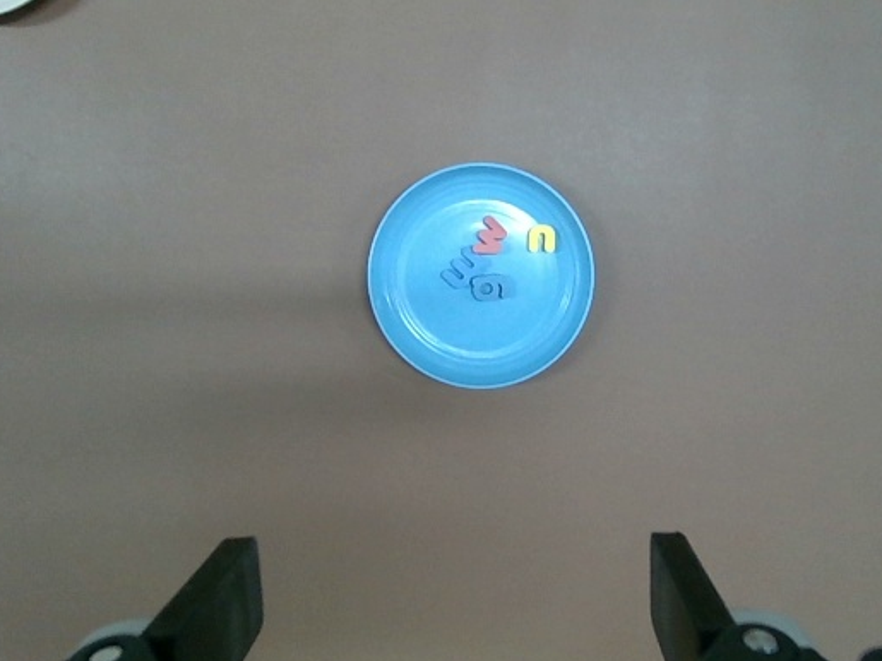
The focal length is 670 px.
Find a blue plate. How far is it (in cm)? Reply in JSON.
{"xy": [480, 264], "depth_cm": 59.5}
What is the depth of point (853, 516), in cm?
63.5
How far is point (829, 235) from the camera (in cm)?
59.8
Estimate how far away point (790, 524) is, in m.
0.636
